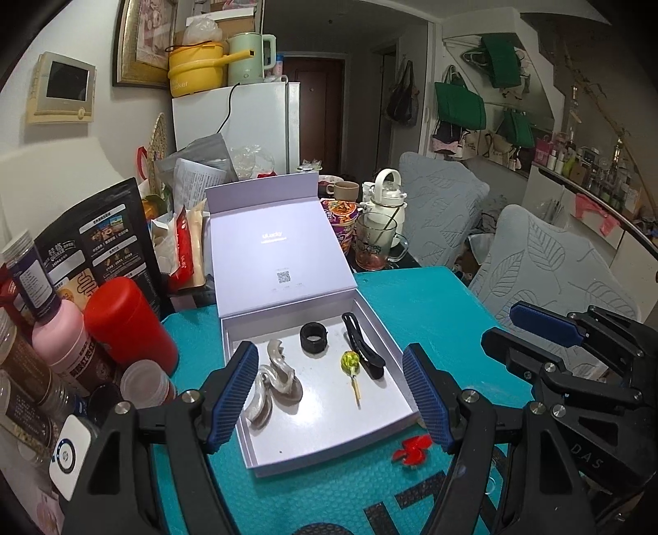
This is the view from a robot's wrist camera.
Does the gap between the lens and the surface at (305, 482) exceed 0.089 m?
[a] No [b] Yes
b
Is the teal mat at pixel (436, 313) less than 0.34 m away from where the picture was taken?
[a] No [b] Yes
a
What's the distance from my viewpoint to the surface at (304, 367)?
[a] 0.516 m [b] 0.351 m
b
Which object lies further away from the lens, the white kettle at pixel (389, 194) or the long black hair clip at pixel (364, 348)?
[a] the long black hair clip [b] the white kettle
b
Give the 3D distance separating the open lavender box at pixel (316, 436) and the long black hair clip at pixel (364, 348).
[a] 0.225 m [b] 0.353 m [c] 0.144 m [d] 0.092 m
c
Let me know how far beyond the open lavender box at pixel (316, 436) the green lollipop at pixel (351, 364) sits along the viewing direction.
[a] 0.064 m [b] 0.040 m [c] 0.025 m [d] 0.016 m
a
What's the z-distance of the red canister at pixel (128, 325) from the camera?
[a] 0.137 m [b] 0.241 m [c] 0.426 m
b
